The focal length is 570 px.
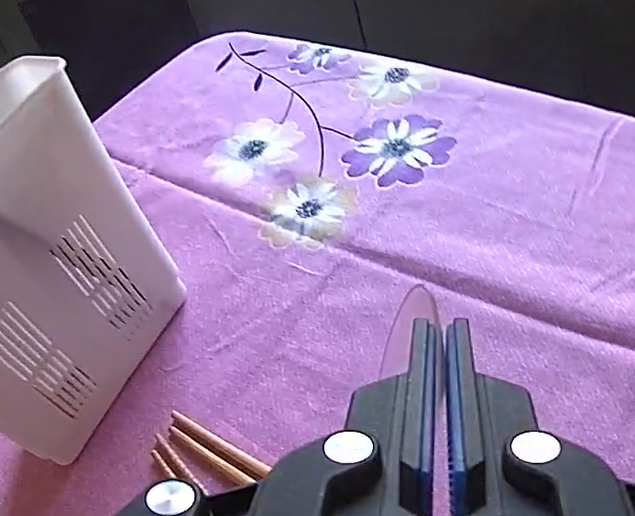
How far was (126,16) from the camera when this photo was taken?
1196 mm

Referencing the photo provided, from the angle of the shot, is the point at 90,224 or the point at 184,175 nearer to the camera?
the point at 90,224

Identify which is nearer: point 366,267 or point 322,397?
point 322,397

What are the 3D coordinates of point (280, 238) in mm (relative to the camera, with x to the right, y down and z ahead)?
(-22, -11, 341)

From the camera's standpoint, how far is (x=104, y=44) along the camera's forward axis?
4.298 feet

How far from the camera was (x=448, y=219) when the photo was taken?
12.34 inches

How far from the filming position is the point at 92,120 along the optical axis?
5.244 ft

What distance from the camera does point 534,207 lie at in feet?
0.988

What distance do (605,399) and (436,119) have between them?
22.6 centimetres

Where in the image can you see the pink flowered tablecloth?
[580,259]

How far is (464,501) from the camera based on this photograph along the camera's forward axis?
0.245 feet

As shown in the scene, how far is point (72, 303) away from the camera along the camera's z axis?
258 millimetres

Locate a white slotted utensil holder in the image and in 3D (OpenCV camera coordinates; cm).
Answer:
(11,259), at (-13.5, 0.4, 22.2)

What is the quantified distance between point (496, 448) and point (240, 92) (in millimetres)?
432

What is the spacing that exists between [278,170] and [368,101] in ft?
0.293

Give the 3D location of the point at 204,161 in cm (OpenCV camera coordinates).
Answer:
(-8.6, -7.0, 41.4)

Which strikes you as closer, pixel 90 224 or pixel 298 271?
pixel 90 224

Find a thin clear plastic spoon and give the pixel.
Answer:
(401, 330)

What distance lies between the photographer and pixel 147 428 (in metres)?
0.281

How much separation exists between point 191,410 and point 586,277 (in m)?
0.213
